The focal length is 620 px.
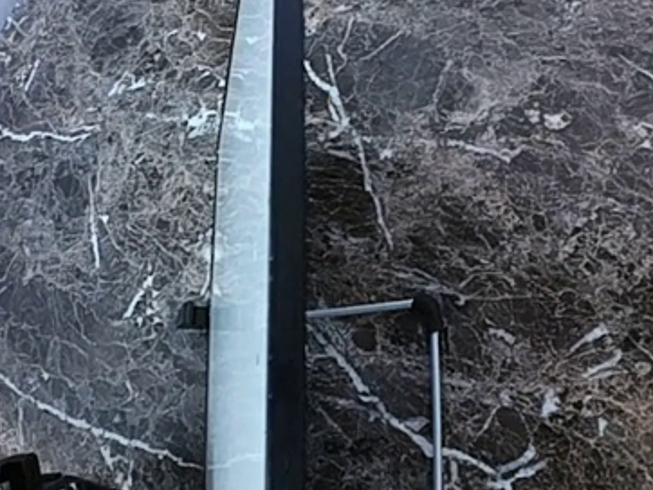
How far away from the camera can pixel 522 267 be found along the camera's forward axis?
33.5cm

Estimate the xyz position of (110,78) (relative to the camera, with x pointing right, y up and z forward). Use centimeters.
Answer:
(-19.7, 15.4, 53.1)

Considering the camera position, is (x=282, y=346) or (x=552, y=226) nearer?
(x=282, y=346)

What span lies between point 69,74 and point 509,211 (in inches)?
17.63

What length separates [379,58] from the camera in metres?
0.413

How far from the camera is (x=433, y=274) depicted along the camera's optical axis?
1.167 ft

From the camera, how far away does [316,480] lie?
34.9 centimetres

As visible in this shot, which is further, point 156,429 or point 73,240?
point 73,240

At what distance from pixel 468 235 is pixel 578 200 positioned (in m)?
0.067

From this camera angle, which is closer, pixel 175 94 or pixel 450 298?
pixel 450 298

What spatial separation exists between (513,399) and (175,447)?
0.222 metres

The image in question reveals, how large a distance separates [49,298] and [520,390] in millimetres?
379

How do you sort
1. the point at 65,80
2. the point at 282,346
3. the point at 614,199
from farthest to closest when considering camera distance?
1. the point at 65,80
2. the point at 614,199
3. the point at 282,346

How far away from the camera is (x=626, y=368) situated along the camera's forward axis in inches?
11.64

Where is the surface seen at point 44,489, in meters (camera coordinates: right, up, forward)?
(-0.149, -0.132, 0.289)

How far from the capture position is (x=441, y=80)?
0.389 metres

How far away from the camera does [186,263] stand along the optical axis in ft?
1.417

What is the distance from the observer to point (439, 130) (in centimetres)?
37.9

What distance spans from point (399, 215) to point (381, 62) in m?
0.113

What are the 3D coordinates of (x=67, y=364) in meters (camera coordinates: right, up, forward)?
(-0.205, -0.097, 0.456)

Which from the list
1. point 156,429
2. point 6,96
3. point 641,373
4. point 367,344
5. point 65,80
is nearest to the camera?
point 641,373

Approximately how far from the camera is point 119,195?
48.1cm

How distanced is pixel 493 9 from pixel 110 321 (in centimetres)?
35.7
